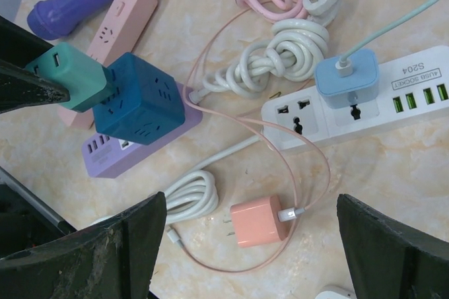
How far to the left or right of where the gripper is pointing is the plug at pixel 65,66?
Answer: Looks like 0.130 metres to the left.
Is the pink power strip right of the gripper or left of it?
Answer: Should be left.
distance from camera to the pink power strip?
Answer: I'd estimate 0.343 metres.
